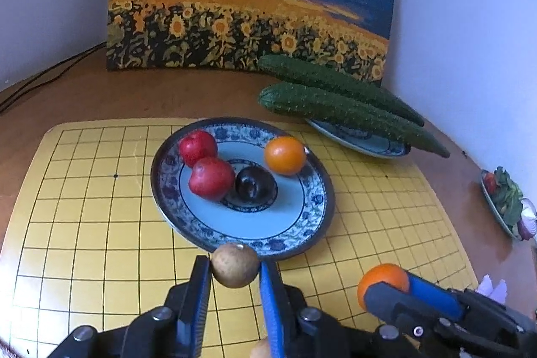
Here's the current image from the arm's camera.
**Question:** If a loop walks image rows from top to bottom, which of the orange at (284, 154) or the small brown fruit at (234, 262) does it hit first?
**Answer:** the orange

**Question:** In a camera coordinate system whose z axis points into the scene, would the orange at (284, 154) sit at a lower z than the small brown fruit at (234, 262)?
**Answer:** no

